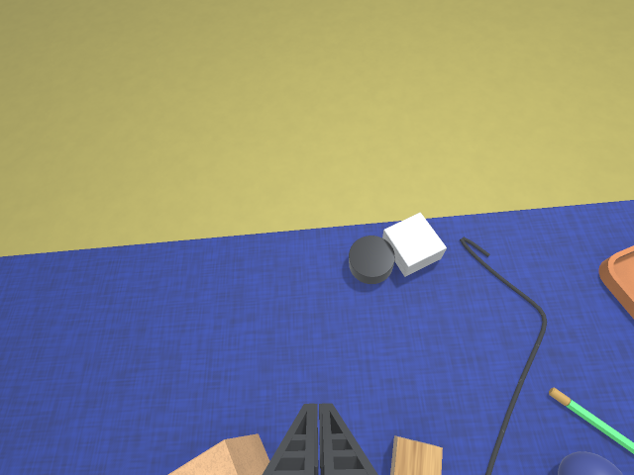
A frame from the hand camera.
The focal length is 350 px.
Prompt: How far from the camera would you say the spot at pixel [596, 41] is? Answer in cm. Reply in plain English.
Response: The estimated depth of the spot at pixel [596, 41] from the camera is 154.5 cm.

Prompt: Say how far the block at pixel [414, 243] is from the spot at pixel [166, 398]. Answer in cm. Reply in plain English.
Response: The Euclidean distance from the block at pixel [414, 243] to the spot at pixel [166, 398] measures 27.8 cm.

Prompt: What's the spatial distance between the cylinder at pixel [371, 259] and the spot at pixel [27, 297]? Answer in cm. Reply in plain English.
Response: The vector from the cylinder at pixel [371, 259] to the spot at pixel [27, 297] has a length of 38.3 cm.

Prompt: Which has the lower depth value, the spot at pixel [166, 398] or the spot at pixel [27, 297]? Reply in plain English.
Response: In this photo, of the spot at pixel [166, 398] and the spot at pixel [27, 297], the one closer to the camera is the spot at pixel [166, 398].

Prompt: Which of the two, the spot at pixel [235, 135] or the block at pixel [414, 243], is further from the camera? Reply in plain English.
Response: Of the spot at pixel [235, 135] and the block at pixel [414, 243], the camera is farther from the spot at pixel [235, 135].

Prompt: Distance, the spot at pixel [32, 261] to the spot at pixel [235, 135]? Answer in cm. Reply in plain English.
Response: The direct distance between the spot at pixel [32, 261] and the spot at pixel [235, 135] works out to 117.5 cm.

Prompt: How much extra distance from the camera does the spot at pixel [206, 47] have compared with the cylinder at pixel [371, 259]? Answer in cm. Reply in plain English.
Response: The spot at pixel [206, 47] sits deeper in the scene than the cylinder at pixel [371, 259], by 143.9 cm.

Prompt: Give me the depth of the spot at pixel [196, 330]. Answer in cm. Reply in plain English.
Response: The photo places the spot at pixel [196, 330] at a depth of 35.7 cm.

